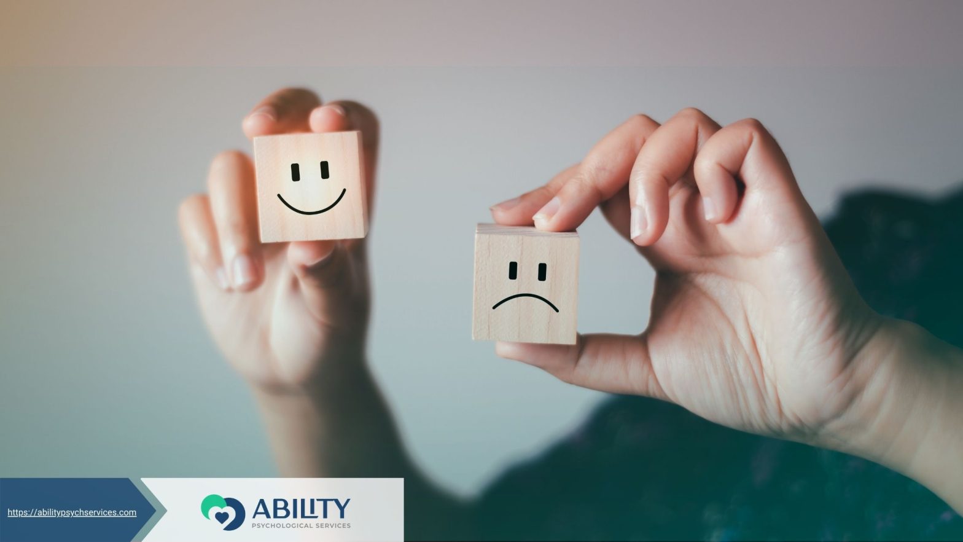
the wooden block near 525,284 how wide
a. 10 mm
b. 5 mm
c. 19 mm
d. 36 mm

d

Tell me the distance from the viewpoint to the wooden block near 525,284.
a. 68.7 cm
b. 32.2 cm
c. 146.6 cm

b

